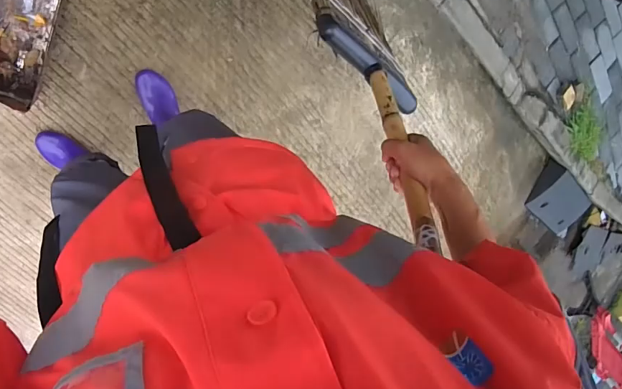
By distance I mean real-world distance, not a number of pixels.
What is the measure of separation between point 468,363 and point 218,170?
1.132 ft

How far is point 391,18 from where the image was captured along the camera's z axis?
1.312m

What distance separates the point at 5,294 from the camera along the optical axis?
1120 millimetres

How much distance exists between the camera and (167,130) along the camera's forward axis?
847 mm

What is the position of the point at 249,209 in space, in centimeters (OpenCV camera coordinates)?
(-6.2, 1.5, 44.0)

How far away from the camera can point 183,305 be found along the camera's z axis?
215mm

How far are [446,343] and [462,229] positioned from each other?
0.754 feet

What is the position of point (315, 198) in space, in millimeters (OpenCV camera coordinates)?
(5, 4, 497)

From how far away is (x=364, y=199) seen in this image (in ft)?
5.052

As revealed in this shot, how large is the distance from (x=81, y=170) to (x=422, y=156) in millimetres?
591

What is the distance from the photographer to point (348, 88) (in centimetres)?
133.1

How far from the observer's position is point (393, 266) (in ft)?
1.075

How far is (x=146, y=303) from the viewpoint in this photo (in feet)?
0.728

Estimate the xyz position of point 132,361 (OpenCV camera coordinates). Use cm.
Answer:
(-8.8, 8.6, 20.1)

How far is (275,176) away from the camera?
499 mm
